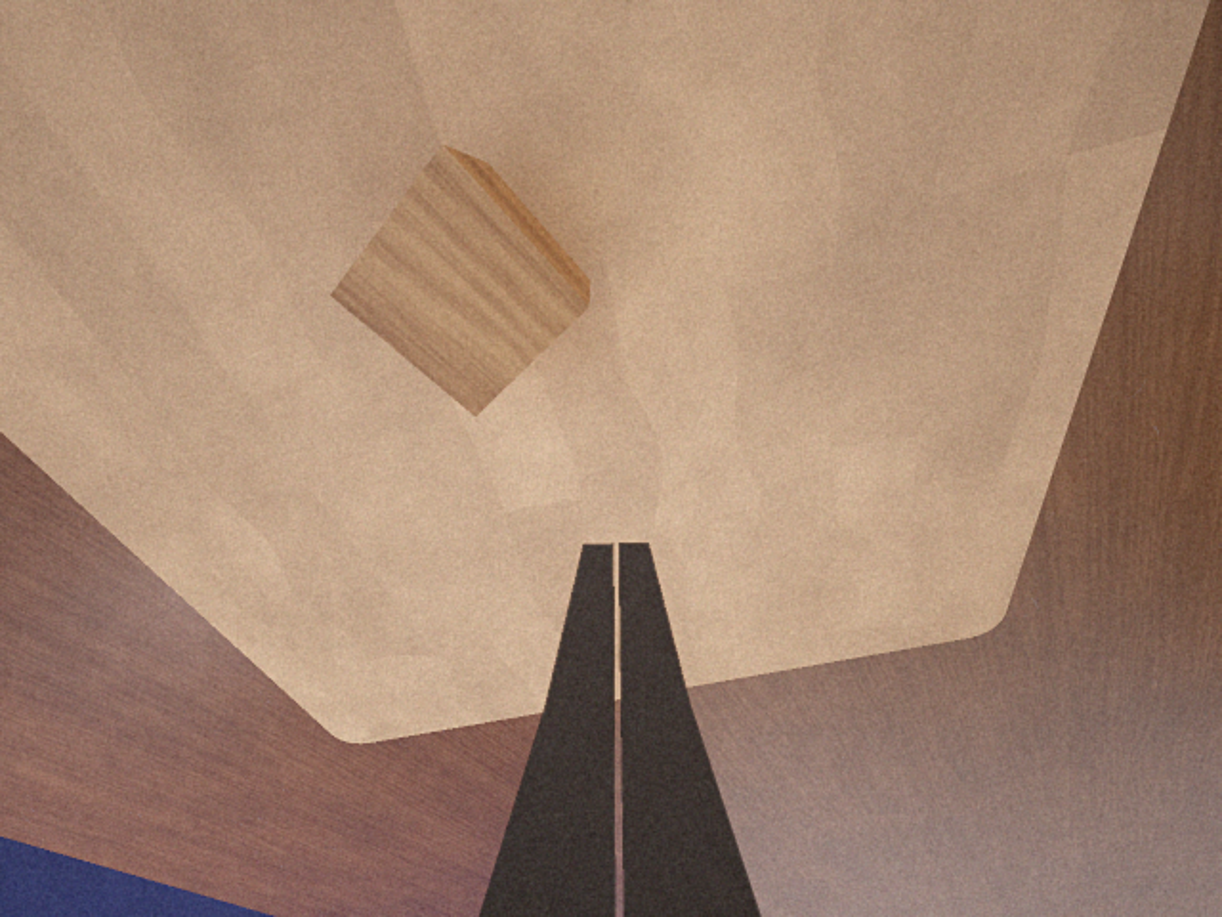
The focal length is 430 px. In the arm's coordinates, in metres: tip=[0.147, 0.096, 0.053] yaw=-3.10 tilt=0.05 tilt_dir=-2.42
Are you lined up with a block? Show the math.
Block: at (464, 281)
Where the gripper would land: (609, 447)
Error right in the image: about -0.027 m
Error up in the image: about 0.056 m
Image right, in the arm's axes = (cos(yaw), sin(yaw)) = (cos(-3.10), sin(-3.10)) = (-0.999, -0.042)
Image up, in the arm's axes = (-sin(yaw), cos(yaw)) = (0.042, -0.999)
Move = error right * image right + error up * image up = -0.027 * (-0.999, -0.042) + 0.056 * (0.042, -0.999) = (0.029, -0.055) m
Goal = tip + move = (0.147, 0.096) + (0.029, -0.055) = (0.176, 0.041) m
Length of the move = sqrt(0.029^2 + (-0.055)^2) = 0.062 m
Lined up (within 0.02 m)? 0.062 >= 0.02, so no
